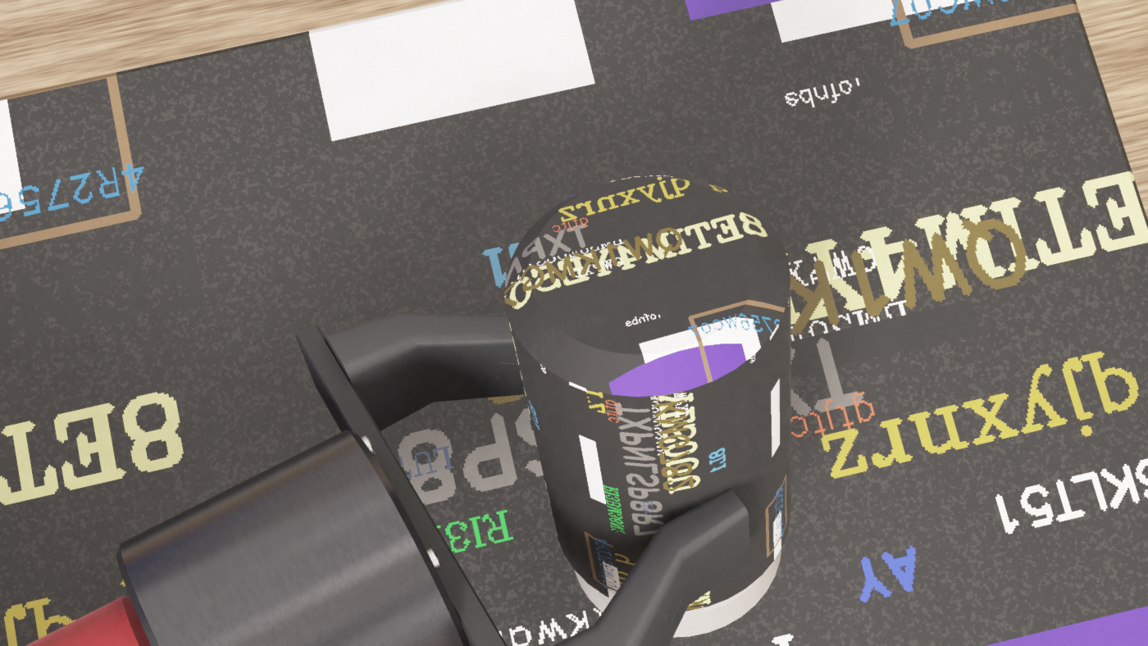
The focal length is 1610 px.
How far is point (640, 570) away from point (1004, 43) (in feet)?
0.85

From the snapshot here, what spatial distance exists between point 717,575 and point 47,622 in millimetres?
221

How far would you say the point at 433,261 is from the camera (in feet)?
1.64

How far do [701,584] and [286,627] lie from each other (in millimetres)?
92

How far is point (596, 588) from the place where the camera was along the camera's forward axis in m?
0.40

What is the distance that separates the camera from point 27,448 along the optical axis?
1.590ft

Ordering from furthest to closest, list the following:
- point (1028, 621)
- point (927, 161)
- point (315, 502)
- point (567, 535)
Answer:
1. point (927, 161)
2. point (1028, 621)
3. point (567, 535)
4. point (315, 502)

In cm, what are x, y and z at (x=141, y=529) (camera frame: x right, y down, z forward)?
(-12.9, 6.2, 48.0)

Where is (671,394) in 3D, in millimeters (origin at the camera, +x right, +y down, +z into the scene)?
(19, 14, 320)

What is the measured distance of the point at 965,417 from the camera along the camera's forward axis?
489mm

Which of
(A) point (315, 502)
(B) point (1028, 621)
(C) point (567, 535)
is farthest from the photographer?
(B) point (1028, 621)

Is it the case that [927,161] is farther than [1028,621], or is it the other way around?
[927,161]

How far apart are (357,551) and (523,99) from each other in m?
0.22

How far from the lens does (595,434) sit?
0.34 meters

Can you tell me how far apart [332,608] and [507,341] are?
0.09m

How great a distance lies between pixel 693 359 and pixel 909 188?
0.21 meters

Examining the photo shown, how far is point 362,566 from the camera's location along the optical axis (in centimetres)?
33.1

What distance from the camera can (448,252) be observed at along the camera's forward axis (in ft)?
1.64

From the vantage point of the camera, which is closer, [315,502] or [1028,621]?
[315,502]

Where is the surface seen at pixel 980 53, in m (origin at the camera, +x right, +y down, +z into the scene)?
(0.130, -0.087, 0.516)

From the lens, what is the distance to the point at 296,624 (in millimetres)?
327

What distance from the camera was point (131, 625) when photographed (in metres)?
0.34
